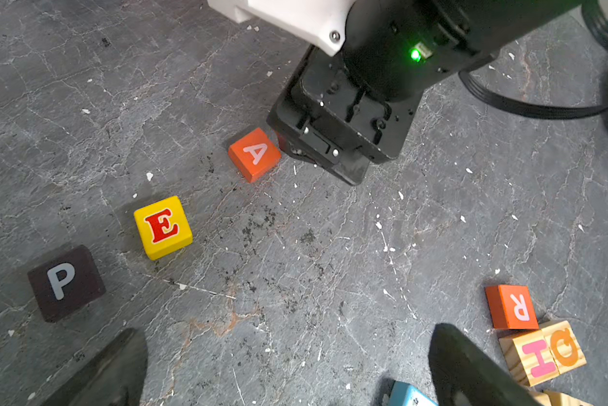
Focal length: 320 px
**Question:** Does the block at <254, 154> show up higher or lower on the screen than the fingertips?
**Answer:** Higher.

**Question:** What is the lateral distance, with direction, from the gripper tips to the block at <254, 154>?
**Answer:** Left: 2.7 centimetres.

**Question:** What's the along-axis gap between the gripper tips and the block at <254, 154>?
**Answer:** Approximately 16.9 centimetres.

